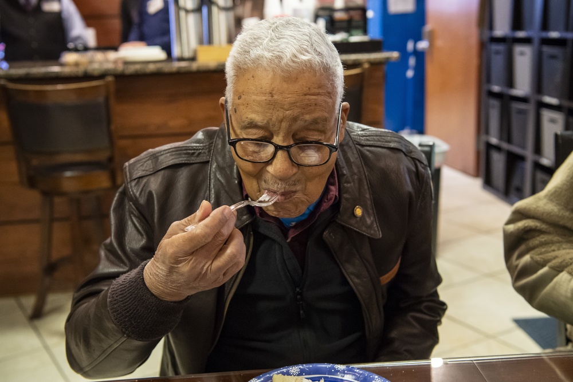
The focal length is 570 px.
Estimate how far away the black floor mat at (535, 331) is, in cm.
216.4
